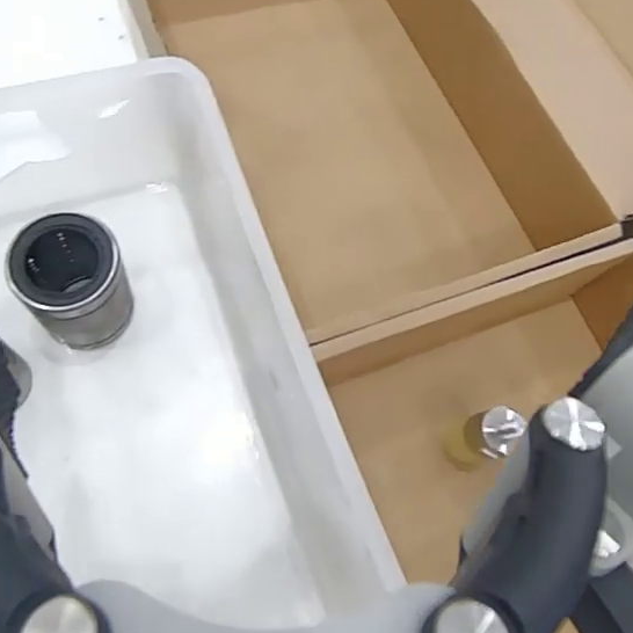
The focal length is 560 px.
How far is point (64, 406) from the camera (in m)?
0.29
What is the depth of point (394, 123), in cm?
40.0
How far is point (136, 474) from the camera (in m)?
0.29
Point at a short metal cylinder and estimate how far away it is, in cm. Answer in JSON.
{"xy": [64, 268], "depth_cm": 27.8}
